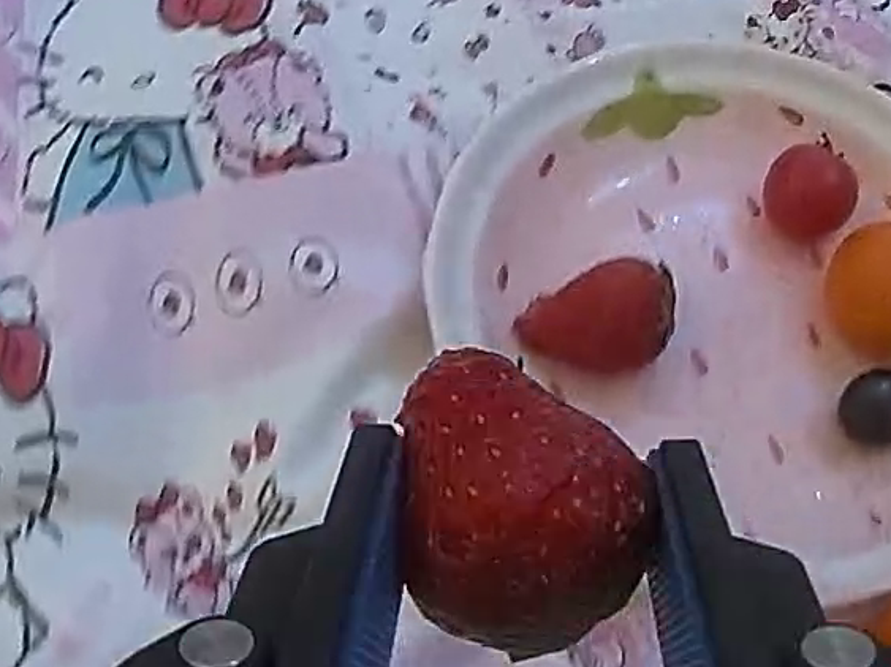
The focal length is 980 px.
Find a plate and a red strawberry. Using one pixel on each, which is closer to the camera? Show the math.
Plate: at (643, 149), depth ≈ 33.8 cm
Red strawberry: at (608, 320), depth ≈ 27.7 cm
Compare the depths: 27.7 < 33.8
Closer to the camera: red strawberry
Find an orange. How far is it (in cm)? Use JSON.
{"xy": [890, 277], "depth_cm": 28.5}
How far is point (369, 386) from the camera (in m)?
0.274
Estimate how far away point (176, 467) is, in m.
0.261
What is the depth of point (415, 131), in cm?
31.7
